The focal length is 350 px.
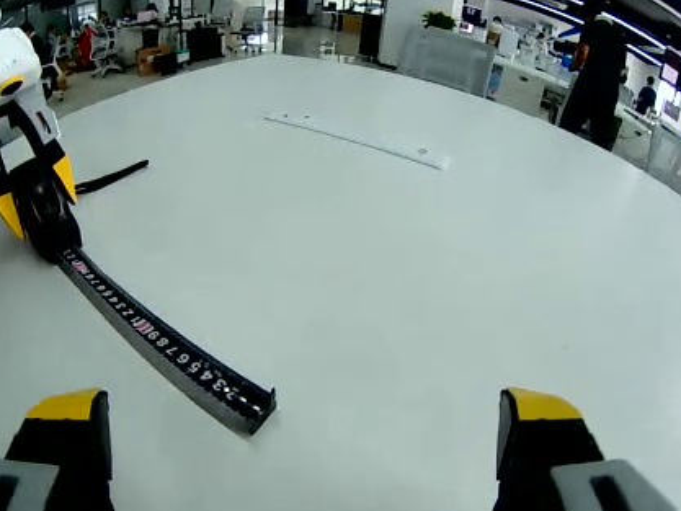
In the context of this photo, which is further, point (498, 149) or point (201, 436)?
point (498, 149)

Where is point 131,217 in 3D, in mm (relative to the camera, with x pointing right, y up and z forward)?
(-206, 35, 297)

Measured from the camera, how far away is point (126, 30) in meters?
3.323

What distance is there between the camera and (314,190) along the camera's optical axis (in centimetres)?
36.9

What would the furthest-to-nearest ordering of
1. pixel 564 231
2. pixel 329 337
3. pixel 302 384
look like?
1. pixel 564 231
2. pixel 329 337
3. pixel 302 384

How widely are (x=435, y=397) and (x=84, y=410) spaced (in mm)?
191

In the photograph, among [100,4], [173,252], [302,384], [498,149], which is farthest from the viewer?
[100,4]

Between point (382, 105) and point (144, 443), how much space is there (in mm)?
682

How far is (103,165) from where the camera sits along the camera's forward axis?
371 millimetres

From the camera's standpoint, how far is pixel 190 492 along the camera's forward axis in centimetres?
13.7

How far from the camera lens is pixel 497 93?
2443 millimetres

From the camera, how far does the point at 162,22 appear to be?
3425mm

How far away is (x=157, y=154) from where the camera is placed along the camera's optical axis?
40.2cm

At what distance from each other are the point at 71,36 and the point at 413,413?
6553mm

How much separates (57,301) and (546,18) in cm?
724.8

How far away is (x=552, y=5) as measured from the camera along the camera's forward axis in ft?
13.737

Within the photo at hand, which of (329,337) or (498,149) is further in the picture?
(498,149)

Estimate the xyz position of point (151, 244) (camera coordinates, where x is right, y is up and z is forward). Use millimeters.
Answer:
(-166, 9, 272)

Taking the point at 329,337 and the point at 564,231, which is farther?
the point at 564,231

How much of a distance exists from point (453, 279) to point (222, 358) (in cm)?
19.4

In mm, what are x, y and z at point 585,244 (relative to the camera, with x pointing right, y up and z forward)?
(315, 9, 361)

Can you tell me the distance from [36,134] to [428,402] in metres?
0.396

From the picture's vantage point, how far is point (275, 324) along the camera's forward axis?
23.2cm
